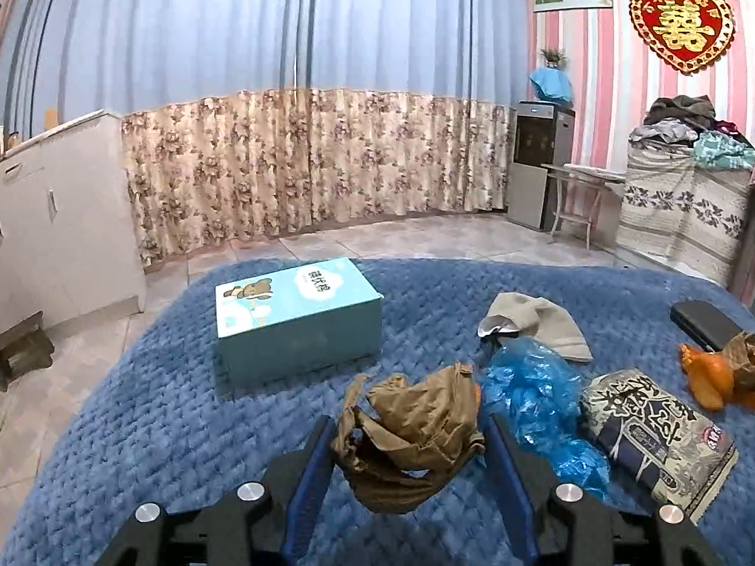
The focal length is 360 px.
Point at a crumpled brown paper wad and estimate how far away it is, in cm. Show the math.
Position in the image: (415, 425)
Endpoints: (334, 451), (479, 431)
Size in the image = √((479 − 334)² + (451 − 431)²) = 146 px
Actual size ≈ 4.5 cm
Depth = focal length × actual size / size in the image = 360 × 4.5 / 146 = 11.1 cm
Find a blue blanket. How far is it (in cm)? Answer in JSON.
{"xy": [175, 431], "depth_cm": 17.9}
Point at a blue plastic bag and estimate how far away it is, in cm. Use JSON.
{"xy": [532, 395], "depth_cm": 17.2}
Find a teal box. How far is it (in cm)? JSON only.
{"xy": [298, 314], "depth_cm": 21.6}
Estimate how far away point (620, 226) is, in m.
1.90
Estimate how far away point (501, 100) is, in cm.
241.6
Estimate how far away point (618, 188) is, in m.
2.02
